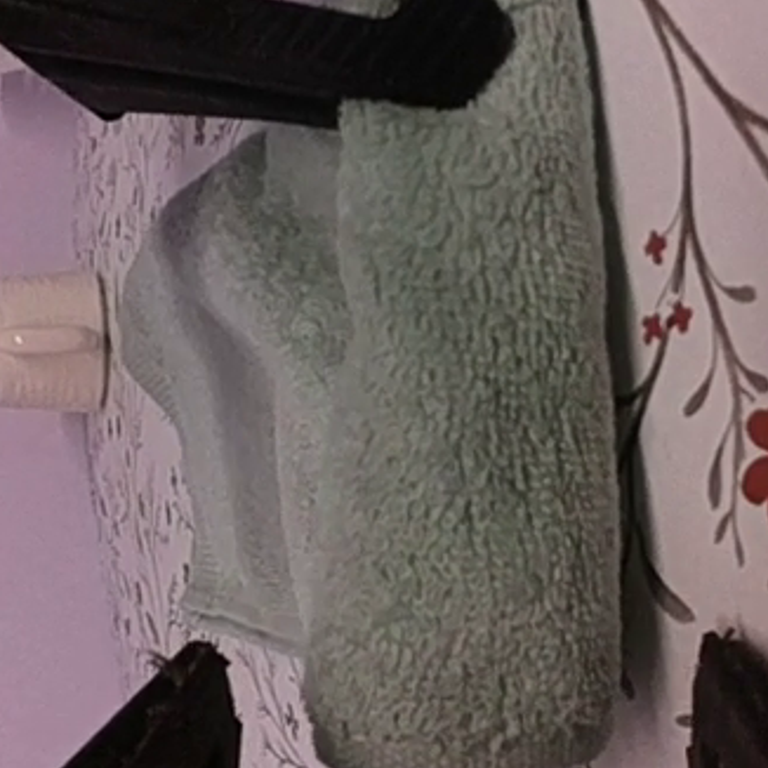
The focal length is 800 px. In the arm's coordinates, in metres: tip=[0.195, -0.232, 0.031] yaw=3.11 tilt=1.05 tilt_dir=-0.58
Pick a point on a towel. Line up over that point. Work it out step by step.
Towel: at (361, 323)
Where the gripper would land: (465, 684)
Gap right in the image ≈ -0.012 m
Gap up in the image ≈ 0.047 m
Image right, in the arm's axes = (cos(yaw), sin(yaw)) = (cos(3.11), sin(3.11)) = (-1.000, 0.032)
Image up, in the arm's axes = (-sin(yaw), cos(yaw)) = (-0.032, -1.000)
Move = gap right × image right + gap up × image up = -0.012 × (-1.000, 0.032) + 0.047 × (-0.032, -1.000) = (0.010, -0.047) m
New position = tip + move = (0.195, -0.232) + (0.010, -0.047) = (0.205, -0.279) m
Length of the move = √(0.010² + (-0.047)²) = 0.048 m
Lined up already (within 0.02 m)? 0.048 ≥ 0.02, so no
